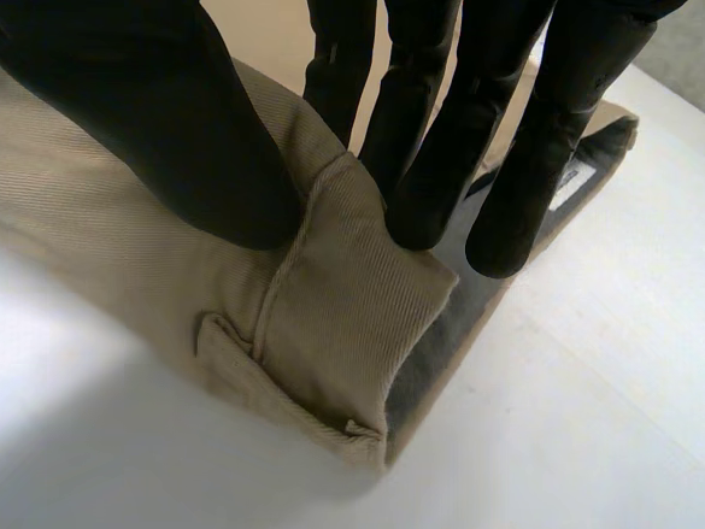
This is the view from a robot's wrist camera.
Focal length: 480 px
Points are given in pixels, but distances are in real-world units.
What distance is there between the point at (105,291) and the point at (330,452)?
It comes to 3.2 inches.
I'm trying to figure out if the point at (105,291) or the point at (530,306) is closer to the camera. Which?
That's the point at (105,291).
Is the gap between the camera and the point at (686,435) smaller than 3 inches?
Nope
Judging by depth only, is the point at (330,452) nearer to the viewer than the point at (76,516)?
Nope
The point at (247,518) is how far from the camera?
The point at (247,518) sits about 4.8 inches away.
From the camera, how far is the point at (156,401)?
The point at (156,401) sits about 5.1 inches away.
